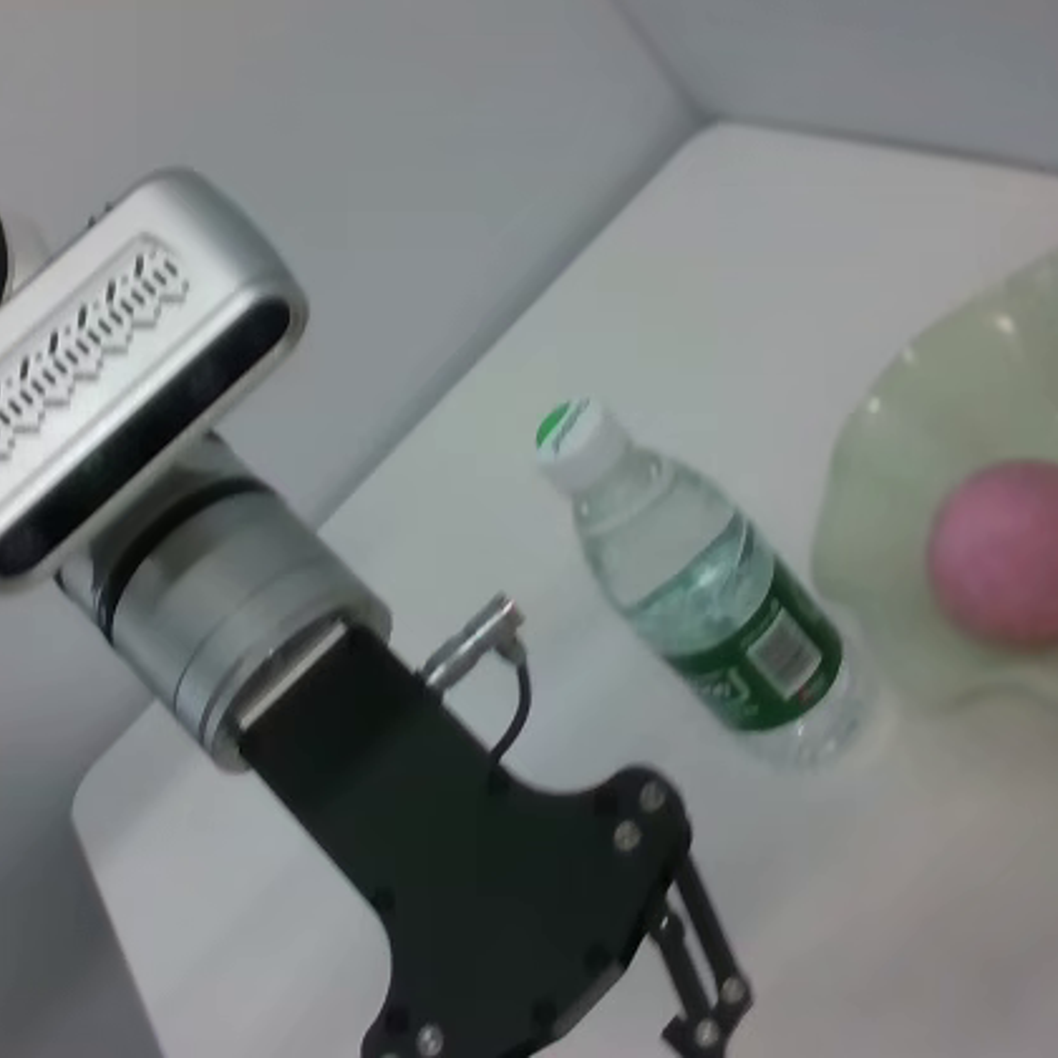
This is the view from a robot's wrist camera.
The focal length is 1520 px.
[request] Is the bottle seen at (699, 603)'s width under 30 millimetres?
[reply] No.
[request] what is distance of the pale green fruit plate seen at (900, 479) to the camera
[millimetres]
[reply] 611 millimetres.
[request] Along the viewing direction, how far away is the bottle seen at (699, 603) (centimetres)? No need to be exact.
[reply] 55 centimetres.
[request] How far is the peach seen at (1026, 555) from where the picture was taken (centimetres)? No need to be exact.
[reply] 53 centimetres.
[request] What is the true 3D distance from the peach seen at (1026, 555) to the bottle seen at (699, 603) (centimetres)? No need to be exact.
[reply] 11 centimetres.
